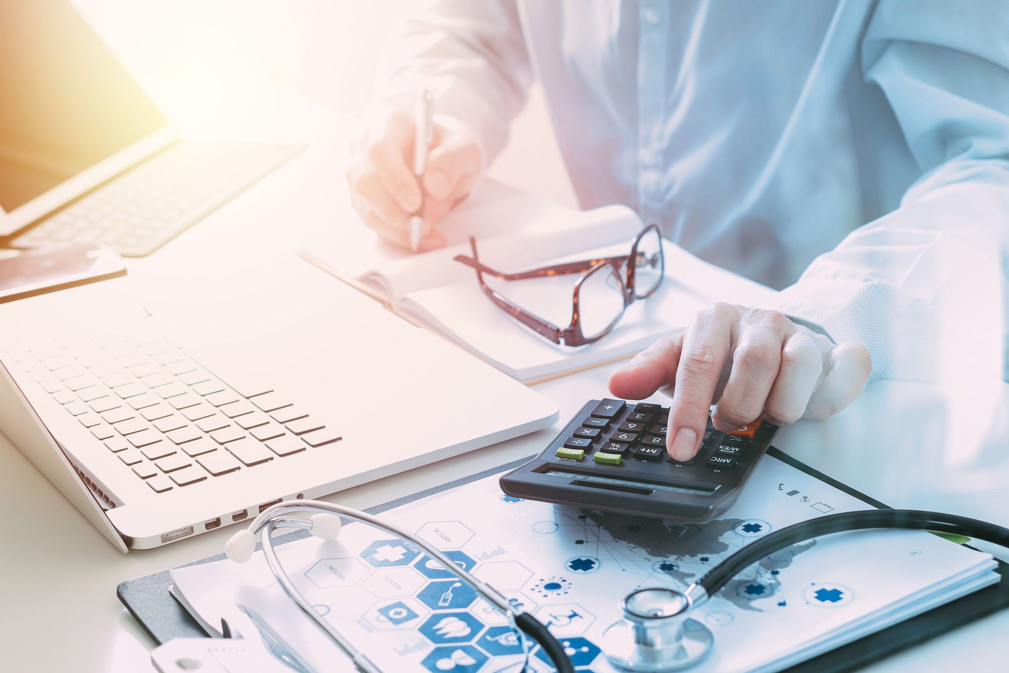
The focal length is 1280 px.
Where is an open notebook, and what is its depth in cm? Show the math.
Position in the image: (522, 249)
Edge pixels: (301, 253), (765, 298)
Apparent size = sqrt((765 - 301)^2 + (298 - 253)^2) = 466 px
Actual size ≈ 34.5 cm
Distance = focal length * actual size / apparent size = 1280 * 34.5 / 466 = 94.8 cm
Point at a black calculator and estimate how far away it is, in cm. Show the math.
Position in the image: (640, 464)
Edge pixels: (500, 478), (755, 464)
Apparent size = sqrt((755 - 500)^2 + (478 - 464)^2) = 255 px
Actual size ≈ 13.4 cm
Distance = focal length * actual size / apparent size = 1280 * 13.4 / 255 = 67.3 cm
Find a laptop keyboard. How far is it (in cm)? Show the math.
Position in the image: (159, 196)
Edge pixels: (10, 246), (299, 145)
Apparent size = sqrt((299 - 10)^2 + (246 - 145)^2) = 306 px
Actual size ≈ 26.6 cm
Distance = focal length * actual size / apparent size = 1280 * 26.6 / 306 = 111.3 cm
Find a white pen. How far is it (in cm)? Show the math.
Position in the image: (420, 159)
Edge pixels: (414, 250), (426, 89)
Apparent size = sqrt((426 - 414)^2 + (250 - 89)^2) = 161 px
Actual size ≈ 13.0 cm
Distance = focal length * actual size / apparent size = 1280 * 13.0 / 161 = 103.4 cm
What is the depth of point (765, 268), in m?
1.14
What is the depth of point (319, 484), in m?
0.71
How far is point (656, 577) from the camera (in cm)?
63.3
